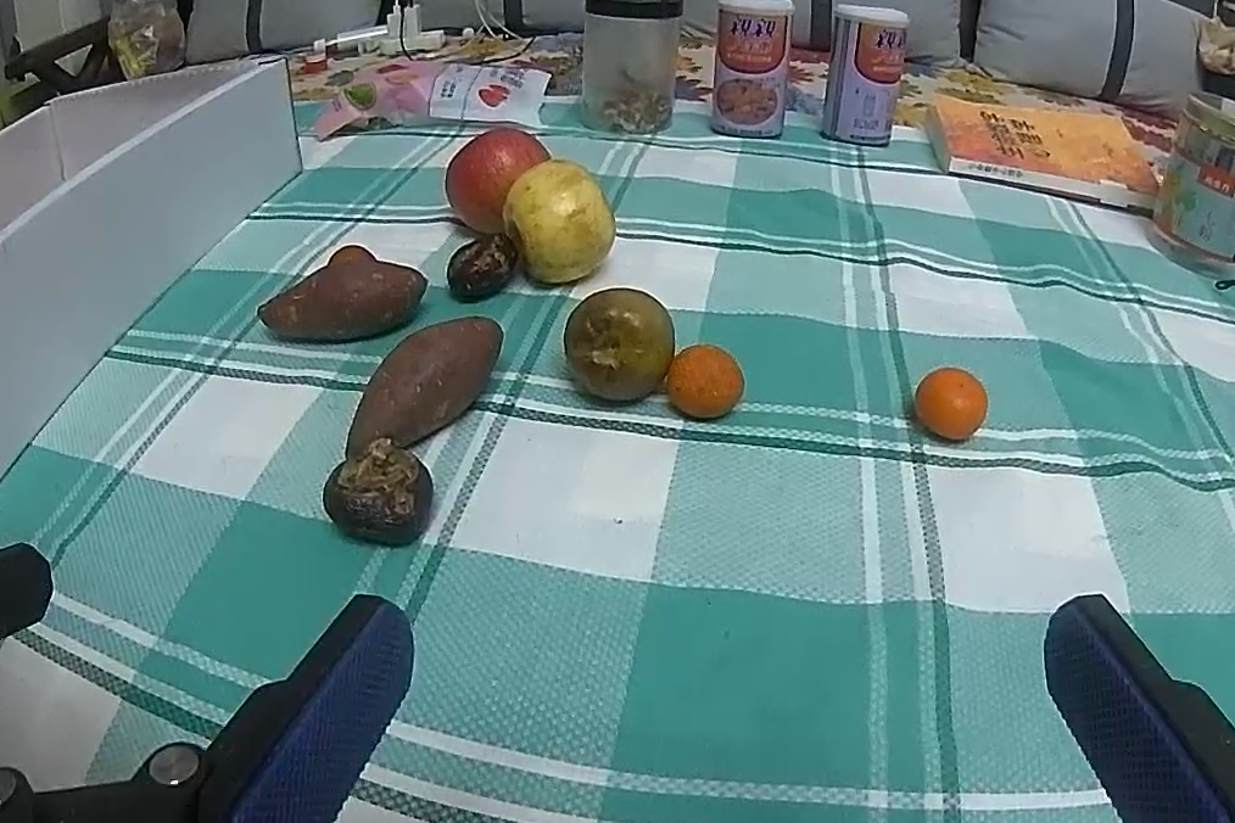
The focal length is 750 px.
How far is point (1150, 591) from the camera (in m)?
0.251
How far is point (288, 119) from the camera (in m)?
0.502
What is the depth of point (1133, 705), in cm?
7.9
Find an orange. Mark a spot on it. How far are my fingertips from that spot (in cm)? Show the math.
Where the fingertips would meet: pixel (729, 592), depth ≈ 12.9 cm
Orange: pixel (702, 385), depth ≈ 31.2 cm
Ahead = object depth − fingertip depth = 31.2 − 12.9 = 18.3 cm
Right of the fingertips ≈ -1.0 cm
Down from the fingertips ≈ -3.6 cm
Total distance = √(ahead² + right² + down²) = √(18.3² + (-1.0)² + (-3.6)²) = 18.7 cm
